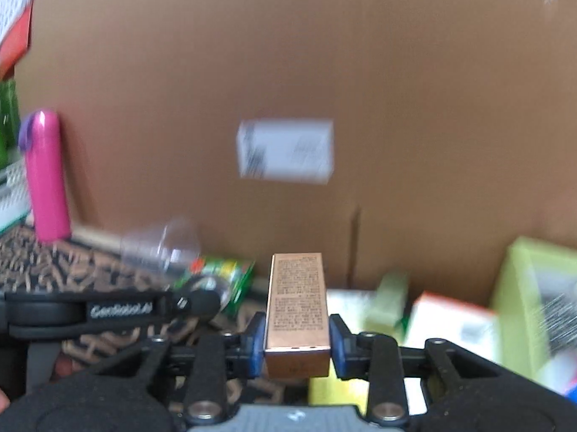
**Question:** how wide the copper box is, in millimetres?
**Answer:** 25

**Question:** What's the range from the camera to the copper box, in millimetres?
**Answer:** 127

